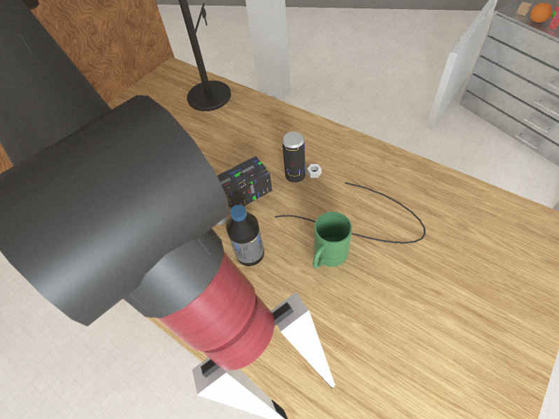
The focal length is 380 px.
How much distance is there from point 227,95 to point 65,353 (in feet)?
3.871

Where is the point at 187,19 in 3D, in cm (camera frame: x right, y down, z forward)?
(-24.0, -49.6, 98.6)

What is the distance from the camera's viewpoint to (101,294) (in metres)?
0.207

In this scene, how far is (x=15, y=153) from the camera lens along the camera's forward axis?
0.238 m

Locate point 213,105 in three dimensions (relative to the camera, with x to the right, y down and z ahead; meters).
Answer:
(-0.201, -0.318, 1.155)

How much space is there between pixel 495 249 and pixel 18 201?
2.887 ft

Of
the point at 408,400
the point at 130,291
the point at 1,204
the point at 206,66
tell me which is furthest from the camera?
the point at 206,66

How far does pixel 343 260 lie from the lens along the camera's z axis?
0.819 metres

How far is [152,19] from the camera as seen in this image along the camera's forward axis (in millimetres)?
1221

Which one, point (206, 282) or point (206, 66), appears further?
point (206, 66)

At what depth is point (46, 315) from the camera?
1.581m

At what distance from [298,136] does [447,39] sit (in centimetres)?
216.8

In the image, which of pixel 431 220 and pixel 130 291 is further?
pixel 431 220

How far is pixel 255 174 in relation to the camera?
903 mm

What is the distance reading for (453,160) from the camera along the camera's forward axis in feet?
6.237

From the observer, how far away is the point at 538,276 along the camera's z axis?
0.781 meters

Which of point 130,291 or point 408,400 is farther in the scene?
point 408,400

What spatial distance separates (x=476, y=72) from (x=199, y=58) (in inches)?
60.00

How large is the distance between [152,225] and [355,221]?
28.60 inches

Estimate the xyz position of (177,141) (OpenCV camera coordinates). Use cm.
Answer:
(-5.8, -3.8, 21.4)

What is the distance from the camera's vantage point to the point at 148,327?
151.8cm

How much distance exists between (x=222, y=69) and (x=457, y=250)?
2.097 m

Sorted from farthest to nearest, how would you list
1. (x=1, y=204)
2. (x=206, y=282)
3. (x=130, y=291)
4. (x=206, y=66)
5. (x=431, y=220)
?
1. (x=206, y=66)
2. (x=431, y=220)
3. (x=206, y=282)
4. (x=130, y=291)
5. (x=1, y=204)
